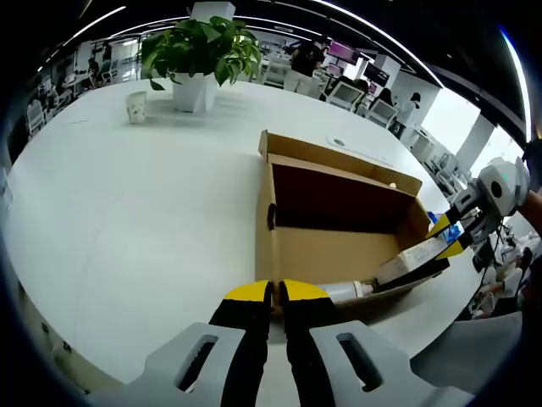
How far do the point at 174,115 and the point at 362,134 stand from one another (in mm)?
754

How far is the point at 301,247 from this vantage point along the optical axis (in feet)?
0.792

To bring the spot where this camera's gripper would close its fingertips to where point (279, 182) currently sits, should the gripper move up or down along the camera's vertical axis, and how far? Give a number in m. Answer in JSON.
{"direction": "up", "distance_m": 0.075}

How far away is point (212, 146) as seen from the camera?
0.351 m

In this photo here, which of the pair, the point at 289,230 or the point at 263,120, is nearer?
the point at 289,230

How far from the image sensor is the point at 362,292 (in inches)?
7.32

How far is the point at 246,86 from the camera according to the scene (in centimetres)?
78.7

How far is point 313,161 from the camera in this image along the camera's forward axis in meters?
0.371

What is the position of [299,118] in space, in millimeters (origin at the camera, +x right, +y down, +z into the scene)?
(80, -302, 595)

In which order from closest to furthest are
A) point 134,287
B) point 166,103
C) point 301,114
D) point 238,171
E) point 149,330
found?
point 149,330
point 134,287
point 238,171
point 166,103
point 301,114

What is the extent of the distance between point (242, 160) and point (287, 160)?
88 mm

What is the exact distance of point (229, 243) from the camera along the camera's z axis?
0.222 metres

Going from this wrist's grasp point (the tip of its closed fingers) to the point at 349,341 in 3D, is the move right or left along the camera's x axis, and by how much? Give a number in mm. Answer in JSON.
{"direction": "right", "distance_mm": 31}

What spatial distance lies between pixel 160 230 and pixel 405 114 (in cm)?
404.5

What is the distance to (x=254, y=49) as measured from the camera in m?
0.385

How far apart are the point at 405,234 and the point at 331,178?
0.214 meters

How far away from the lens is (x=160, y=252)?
0.184 m

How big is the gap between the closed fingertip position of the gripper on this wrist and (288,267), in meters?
0.096

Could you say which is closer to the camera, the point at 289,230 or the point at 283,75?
the point at 289,230

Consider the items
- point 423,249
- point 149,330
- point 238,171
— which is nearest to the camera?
point 149,330

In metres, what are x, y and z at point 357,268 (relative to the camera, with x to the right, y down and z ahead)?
(0.121, 0.099, 0.237)

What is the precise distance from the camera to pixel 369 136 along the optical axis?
72.1 centimetres

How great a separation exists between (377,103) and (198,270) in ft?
11.056

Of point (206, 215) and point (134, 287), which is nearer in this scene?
point (134, 287)

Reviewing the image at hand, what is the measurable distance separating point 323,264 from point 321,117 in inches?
25.46

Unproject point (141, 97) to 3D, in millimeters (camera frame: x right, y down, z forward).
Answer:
(-371, -284, 318)

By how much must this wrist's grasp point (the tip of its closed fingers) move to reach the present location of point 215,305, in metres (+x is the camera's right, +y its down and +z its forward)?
(-0.065, 0.063, 0.041)
